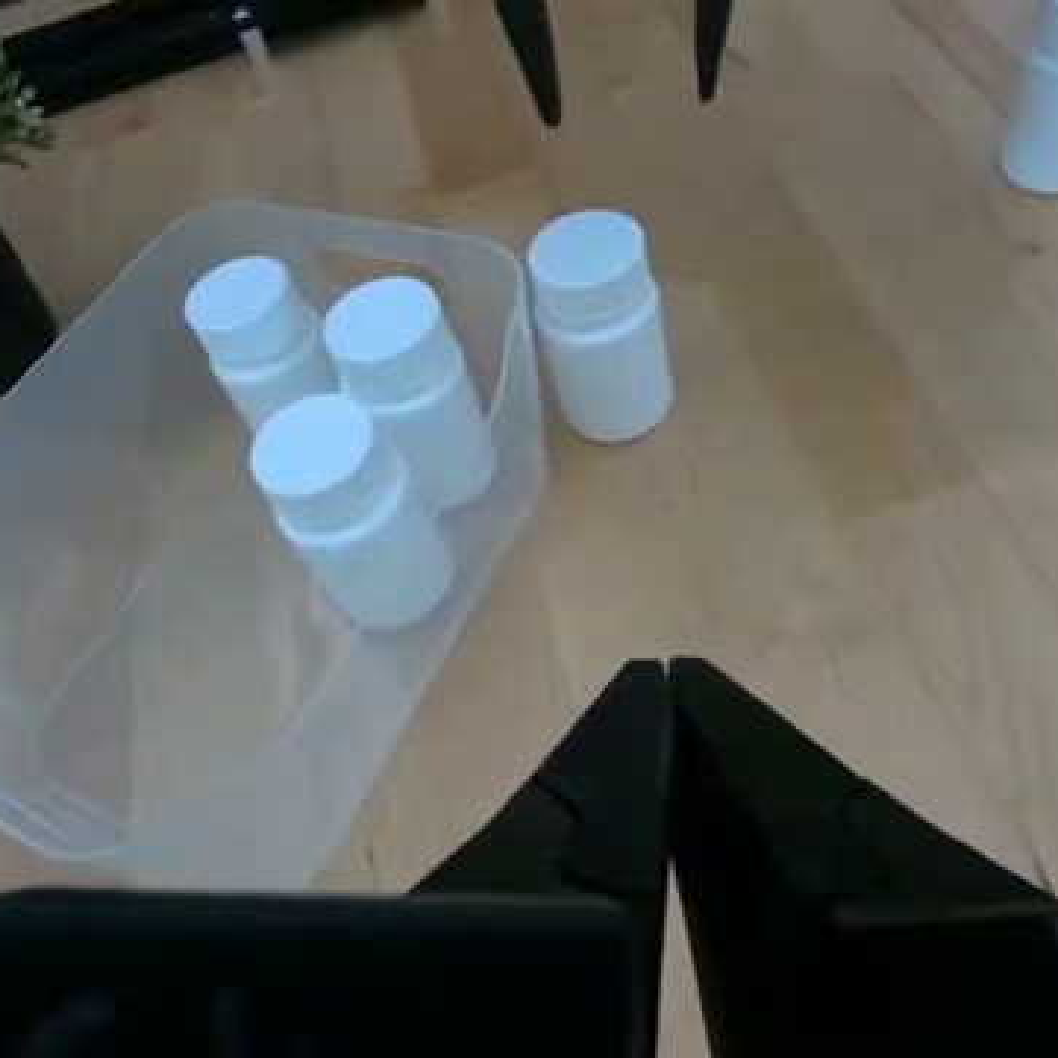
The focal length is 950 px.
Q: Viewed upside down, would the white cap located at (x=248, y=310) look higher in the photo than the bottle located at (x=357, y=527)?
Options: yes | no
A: no
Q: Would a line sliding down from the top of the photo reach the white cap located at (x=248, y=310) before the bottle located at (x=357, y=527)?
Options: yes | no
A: yes
